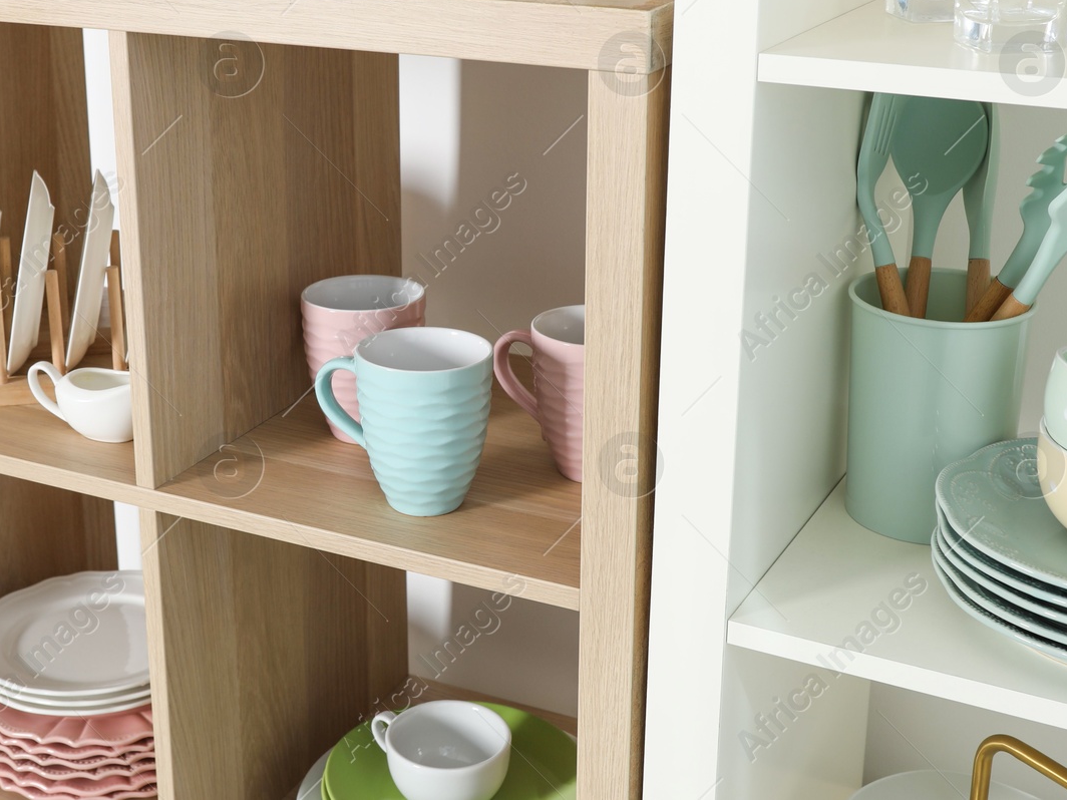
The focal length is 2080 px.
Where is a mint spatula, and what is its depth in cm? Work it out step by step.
Location: (868, 194)
Edges: (872, 94), (891, 313)
Size in pixels = √((891 - 872)² + (313 - 94)²) = 220 px
Actual size ≈ 13.6 cm
Depth = focal length · actual size / size in pixels = 2080 · 13.6 / 220 = 128.6 cm
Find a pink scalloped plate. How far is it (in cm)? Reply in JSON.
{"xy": [56, 749], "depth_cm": 159.8}
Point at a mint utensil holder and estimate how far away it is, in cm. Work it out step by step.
Location: (923, 401)
Edges: (877, 529), (965, 273)
Size in pixels = √((965 - 877)² + (529 - 273)²) = 271 px
Actual size ≈ 16.6 cm
Depth = focal length · actual size / size in pixels = 2080 · 16.6 / 271 = 127.4 cm
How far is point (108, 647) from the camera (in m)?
1.71
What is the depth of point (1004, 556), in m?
1.16
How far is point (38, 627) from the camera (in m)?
1.73
